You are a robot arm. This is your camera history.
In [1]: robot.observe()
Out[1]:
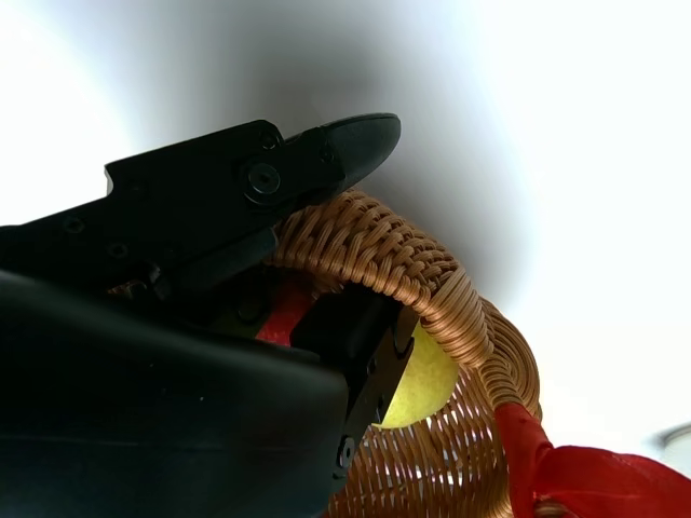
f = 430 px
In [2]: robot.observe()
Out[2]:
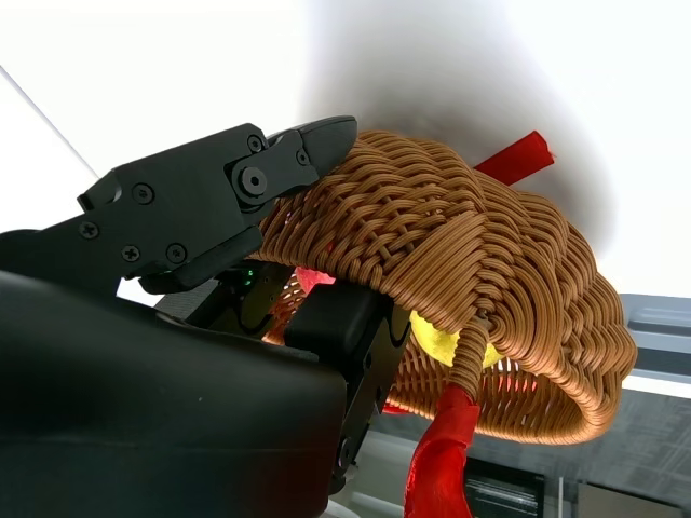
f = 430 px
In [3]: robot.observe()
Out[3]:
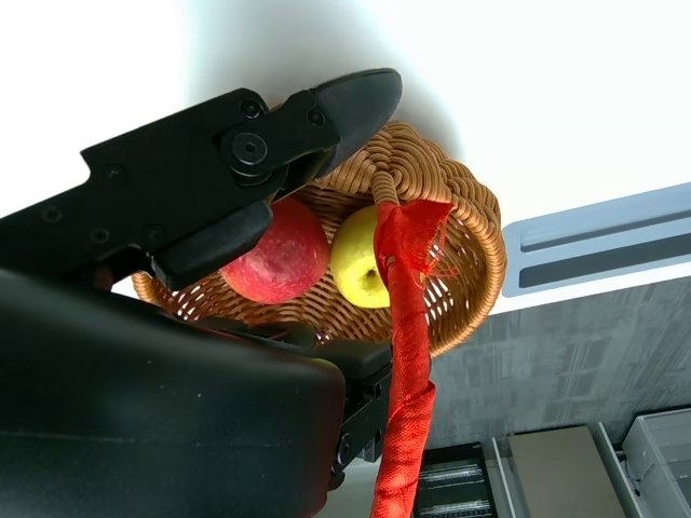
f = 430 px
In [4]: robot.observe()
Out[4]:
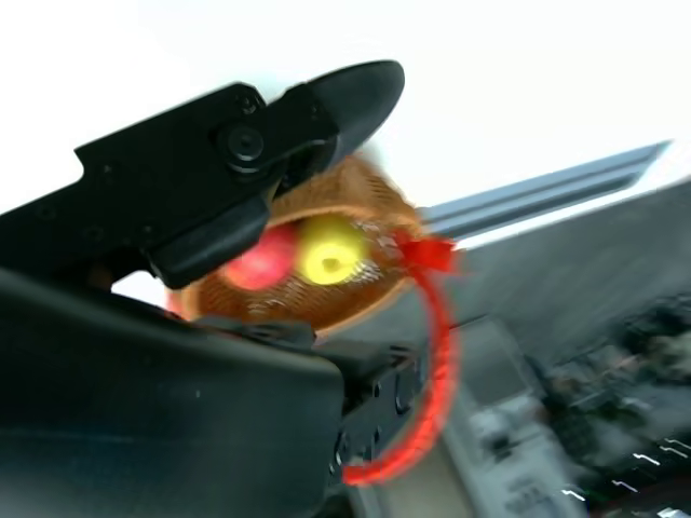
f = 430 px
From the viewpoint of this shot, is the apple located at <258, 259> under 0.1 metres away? no
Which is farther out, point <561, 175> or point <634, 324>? Point <634, 324>, by depth.
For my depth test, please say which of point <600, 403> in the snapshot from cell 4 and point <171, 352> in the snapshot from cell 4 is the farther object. Point <600, 403> in the snapshot from cell 4, it's more distant.
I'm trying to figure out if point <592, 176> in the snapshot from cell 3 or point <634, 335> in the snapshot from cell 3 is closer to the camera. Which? point <592, 176> in the snapshot from cell 3
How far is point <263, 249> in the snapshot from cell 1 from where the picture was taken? I'd say 0.085 metres.
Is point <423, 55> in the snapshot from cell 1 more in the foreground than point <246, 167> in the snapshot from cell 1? no
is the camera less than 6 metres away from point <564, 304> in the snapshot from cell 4 yes
